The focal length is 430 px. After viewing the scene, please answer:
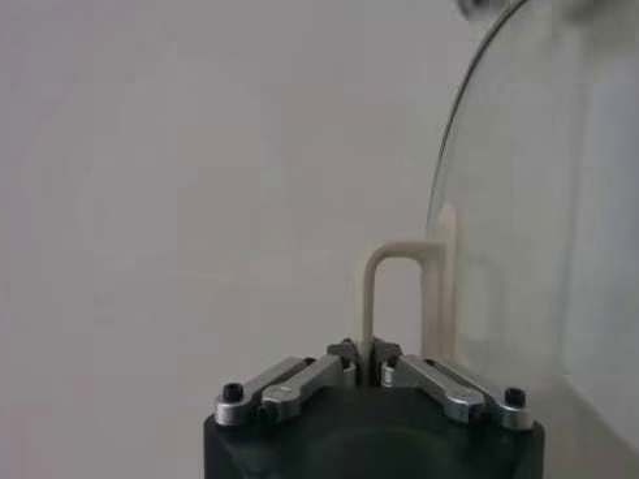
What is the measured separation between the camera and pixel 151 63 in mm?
606

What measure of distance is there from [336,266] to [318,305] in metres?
0.063

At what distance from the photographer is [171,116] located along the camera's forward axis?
0.615 m

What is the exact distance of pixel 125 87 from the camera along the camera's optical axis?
616 mm

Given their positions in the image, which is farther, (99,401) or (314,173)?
(99,401)

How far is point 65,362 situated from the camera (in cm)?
68.0

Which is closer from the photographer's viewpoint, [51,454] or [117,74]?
[117,74]

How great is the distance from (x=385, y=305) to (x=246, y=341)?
21.4 centimetres

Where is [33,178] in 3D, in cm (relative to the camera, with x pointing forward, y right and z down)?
(64.5, -41.5, -8.8)

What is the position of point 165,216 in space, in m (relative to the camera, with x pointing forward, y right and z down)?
(0.636, -0.222, -0.033)

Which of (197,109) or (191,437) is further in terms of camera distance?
(191,437)

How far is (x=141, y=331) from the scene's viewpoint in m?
0.662

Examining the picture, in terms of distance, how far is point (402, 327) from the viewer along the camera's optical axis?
59.9 cm

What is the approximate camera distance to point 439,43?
0.556 metres

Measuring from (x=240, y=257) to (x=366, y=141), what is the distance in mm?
244

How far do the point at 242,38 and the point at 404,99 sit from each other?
235 mm

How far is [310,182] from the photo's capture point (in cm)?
60.2
